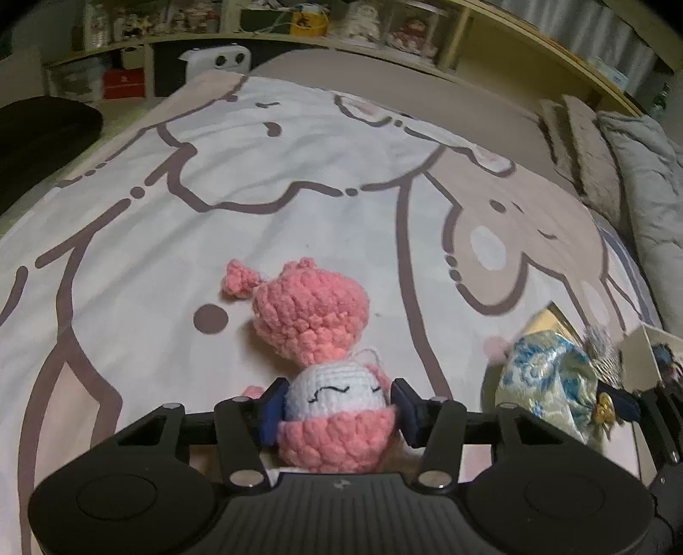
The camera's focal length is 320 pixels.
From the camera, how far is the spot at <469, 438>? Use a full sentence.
The depth of the spot at <469, 438> is 9 cm.
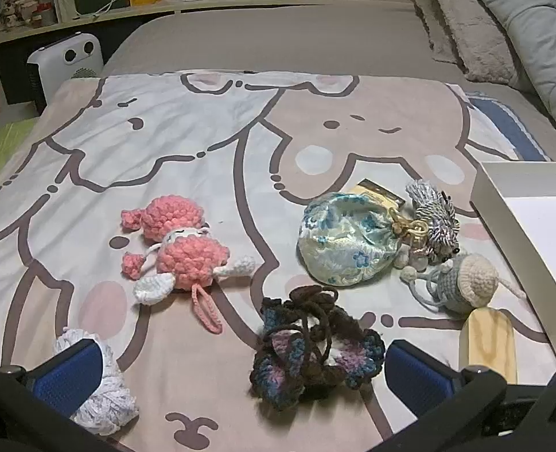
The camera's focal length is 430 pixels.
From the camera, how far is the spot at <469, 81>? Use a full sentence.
The depth of the spot at <469, 81> is 81 cm.
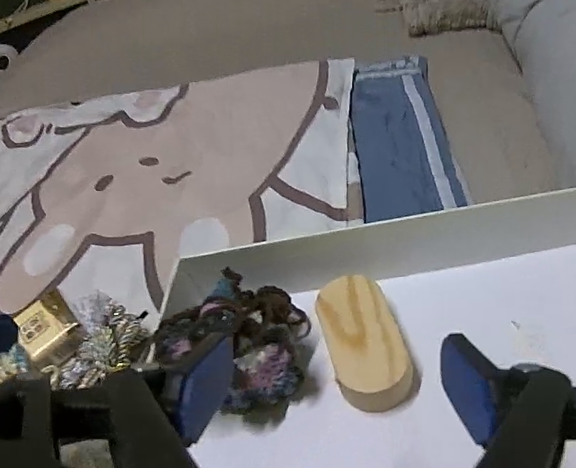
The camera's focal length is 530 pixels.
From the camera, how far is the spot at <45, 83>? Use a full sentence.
The depth of the spot at <45, 83> is 80 cm.
